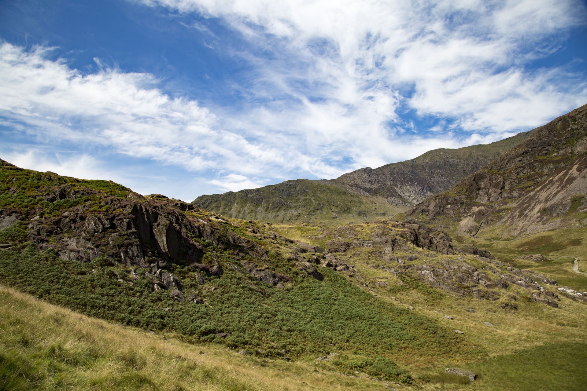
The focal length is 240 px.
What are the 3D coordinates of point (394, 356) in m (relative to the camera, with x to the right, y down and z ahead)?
(11.68, 18.55, 28.17)

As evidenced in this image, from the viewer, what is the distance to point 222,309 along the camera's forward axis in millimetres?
29297

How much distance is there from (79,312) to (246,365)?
48.7ft

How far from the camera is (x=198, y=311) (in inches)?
1074

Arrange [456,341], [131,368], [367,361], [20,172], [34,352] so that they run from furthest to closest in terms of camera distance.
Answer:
[20,172]
[456,341]
[367,361]
[131,368]
[34,352]

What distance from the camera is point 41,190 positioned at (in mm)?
36000

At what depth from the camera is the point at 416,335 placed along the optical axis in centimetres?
3353

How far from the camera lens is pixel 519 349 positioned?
31625 millimetres

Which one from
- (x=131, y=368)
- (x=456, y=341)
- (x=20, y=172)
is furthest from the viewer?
(x=20, y=172)

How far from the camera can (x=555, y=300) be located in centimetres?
5078

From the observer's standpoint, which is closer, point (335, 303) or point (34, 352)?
point (34, 352)

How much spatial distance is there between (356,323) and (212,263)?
75.8 feet

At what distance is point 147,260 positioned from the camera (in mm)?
31078

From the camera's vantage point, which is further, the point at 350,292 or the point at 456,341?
the point at 350,292

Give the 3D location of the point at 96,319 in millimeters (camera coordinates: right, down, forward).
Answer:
(-16615, 10444, 20641)

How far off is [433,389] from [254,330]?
59.7 feet

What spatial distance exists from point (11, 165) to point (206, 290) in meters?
45.8

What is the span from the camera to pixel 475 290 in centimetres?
5141

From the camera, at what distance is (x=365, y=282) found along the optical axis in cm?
5281

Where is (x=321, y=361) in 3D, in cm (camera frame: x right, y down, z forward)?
(278, 1673, 2456)

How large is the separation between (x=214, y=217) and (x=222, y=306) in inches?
1689

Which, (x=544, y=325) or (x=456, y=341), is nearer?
(x=456, y=341)

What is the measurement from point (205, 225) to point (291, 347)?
28.6 meters
